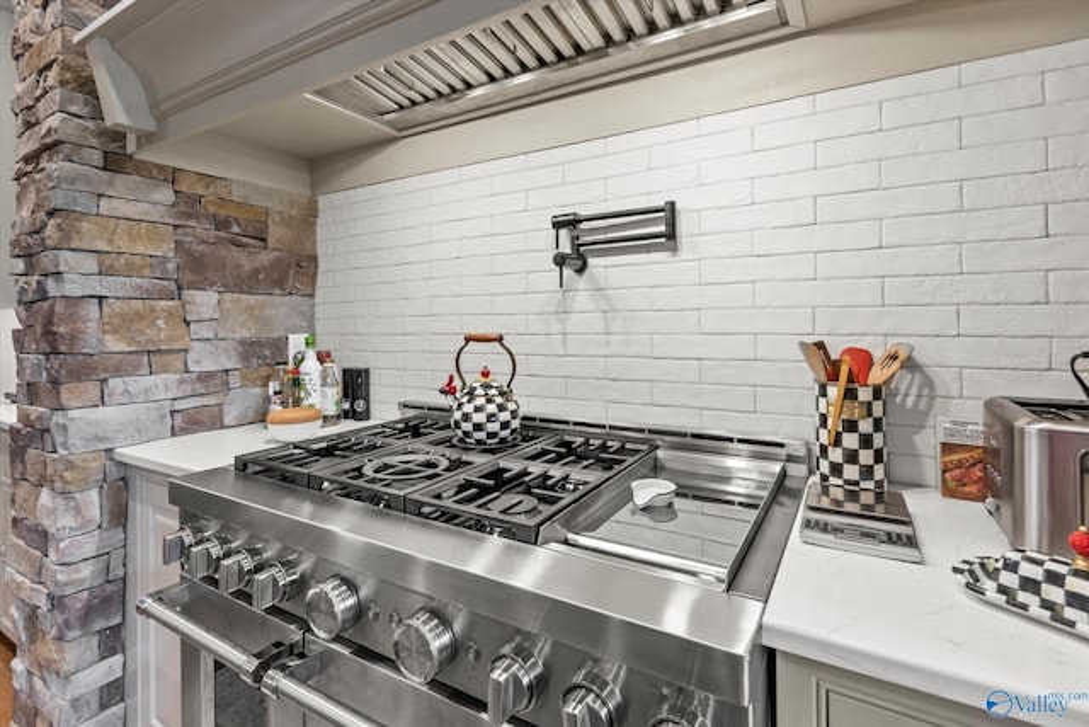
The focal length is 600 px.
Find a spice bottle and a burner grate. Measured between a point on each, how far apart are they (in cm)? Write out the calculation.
Spice bottle: at (310, 377), depth ≈ 163.0 cm
Burner grate: at (502, 498), depth ≈ 91.5 cm
Offset across the image ≈ 60.0 cm
Depth offset = 163.0 - 91.5 = 71.5 cm
Total distance = √(offset across the image² + depth offset²) = √(60.0² + 71.5²) = 93.3 cm
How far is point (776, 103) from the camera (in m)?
1.141
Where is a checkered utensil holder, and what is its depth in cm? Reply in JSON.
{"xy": [851, 443], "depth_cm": 95.6}
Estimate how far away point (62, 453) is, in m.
1.293
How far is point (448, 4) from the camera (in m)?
0.955
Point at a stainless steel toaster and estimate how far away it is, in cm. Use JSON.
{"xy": [1037, 470], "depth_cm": 73.7}
